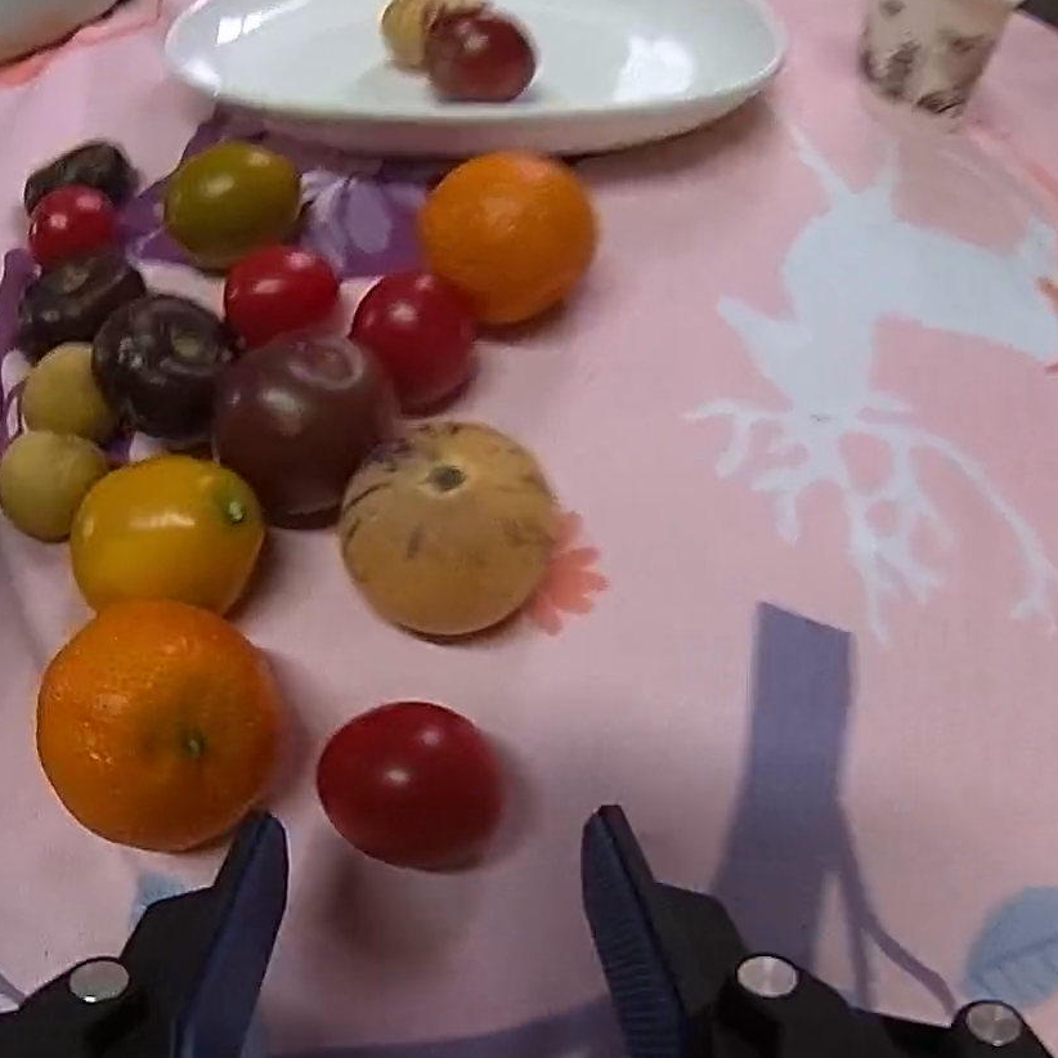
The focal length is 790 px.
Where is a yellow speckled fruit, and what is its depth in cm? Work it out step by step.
Location: (449, 510)
Opposite edges: (352, 577), (545, 480)
Span in the image = √((545 - 352)² + (577 - 480)²) = 216 px
True span ≈ 4.0 cm
Distance from the camera = focal length × true span / span in the image = 790 × 4.0 / 216 = 14.6 cm
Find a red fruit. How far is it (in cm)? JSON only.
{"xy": [415, 324], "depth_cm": 17.1}
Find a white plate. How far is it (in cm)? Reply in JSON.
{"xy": [650, 45], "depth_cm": 27.1}
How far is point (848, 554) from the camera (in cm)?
16.5
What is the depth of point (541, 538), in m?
0.144
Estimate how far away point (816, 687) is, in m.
0.153
